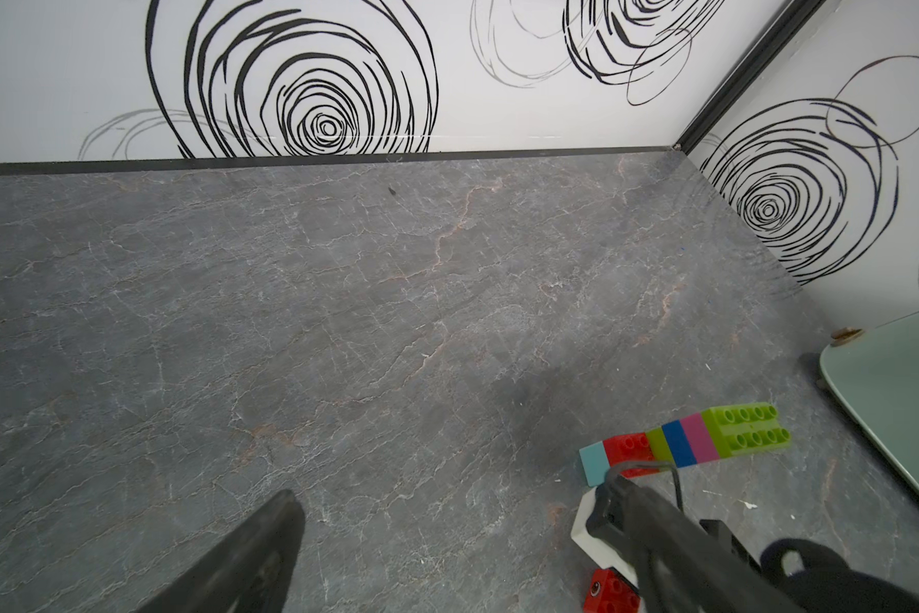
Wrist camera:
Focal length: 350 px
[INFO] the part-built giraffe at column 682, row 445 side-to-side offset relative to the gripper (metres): right 0.17
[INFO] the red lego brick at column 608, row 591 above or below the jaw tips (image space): below
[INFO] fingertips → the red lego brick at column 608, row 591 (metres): 0.26
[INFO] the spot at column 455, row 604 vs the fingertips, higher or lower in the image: lower
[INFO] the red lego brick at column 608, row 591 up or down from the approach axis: down
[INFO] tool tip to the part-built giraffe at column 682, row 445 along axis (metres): 0.13
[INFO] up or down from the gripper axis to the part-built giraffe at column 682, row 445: down
